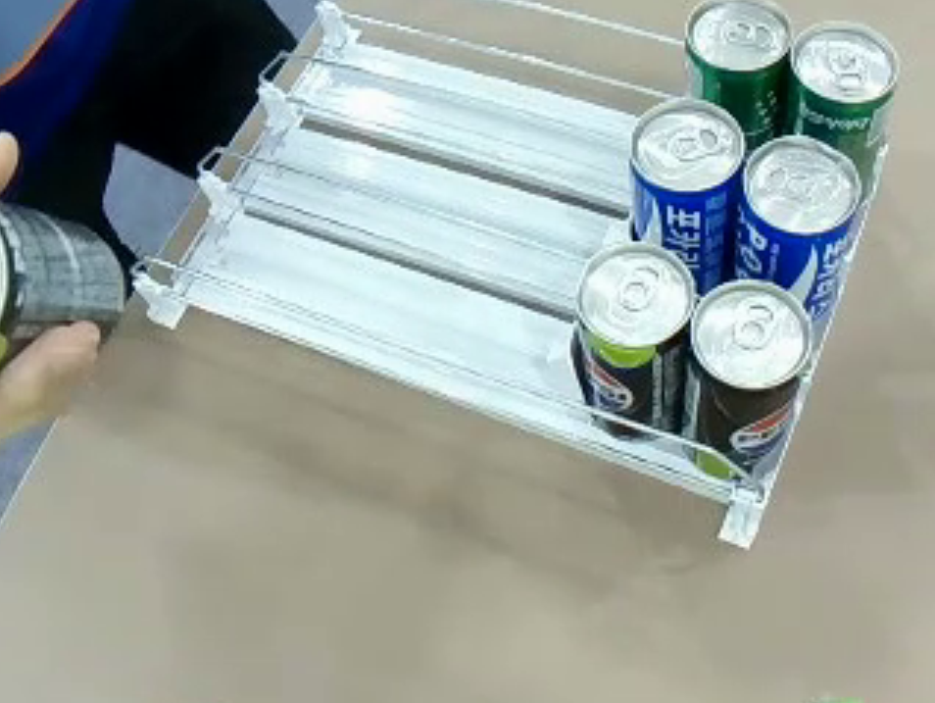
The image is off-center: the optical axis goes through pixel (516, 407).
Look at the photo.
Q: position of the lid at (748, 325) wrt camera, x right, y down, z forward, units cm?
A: (9.6, -3.1, 43.7)
